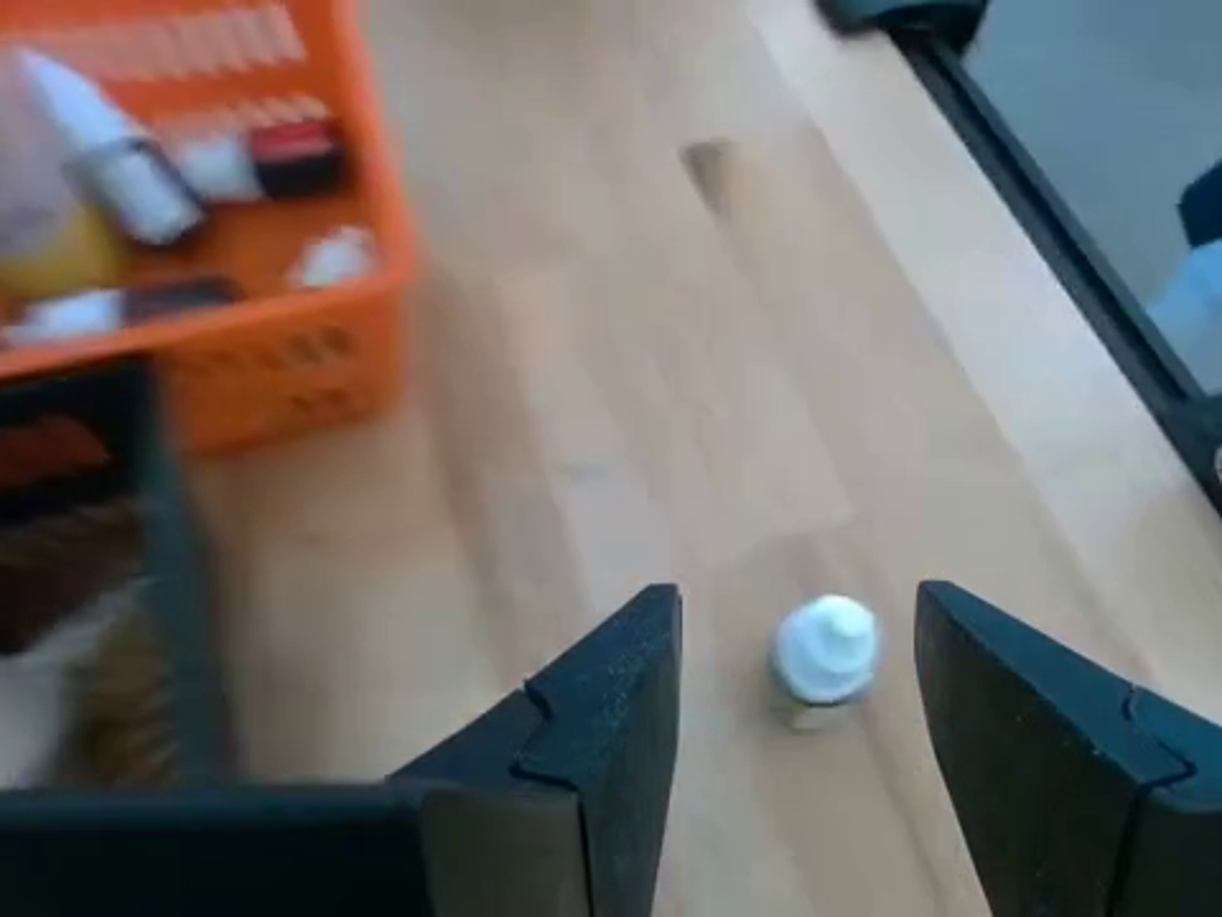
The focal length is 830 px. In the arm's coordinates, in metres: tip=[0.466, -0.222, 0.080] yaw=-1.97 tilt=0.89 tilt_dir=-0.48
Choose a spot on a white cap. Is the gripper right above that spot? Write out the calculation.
White cap: at (823, 653)
Going straight down, the gripper lands at: (726, 745)
Gap right in the picture ~ 0.013 m
Gap up in the picture ~ 0.008 m
Picture right, in the arm's axes = (cos(yaw), sin(yaw)) = (cos(-1.97), sin(-1.97)) = (-0.389, -0.921)
Picture up, in the arm's axes = (-sin(yaw), cos(yaw)) = (0.921, -0.389)
Move = gap right * picture right + gap up * picture up = 0.013 * (-0.389, -0.921) + 0.008 * (0.921, -0.389) = (0.002, -0.015) m
New position = tip + move = (0.466, -0.222) + (0.002, -0.015) = (0.468, -0.237) m
Distance to move = sqrt(0.002**2 + (-0.015)**2) = 0.015 m
Lined up (within 0.02 m)? 0.015 < 0.02, so yes
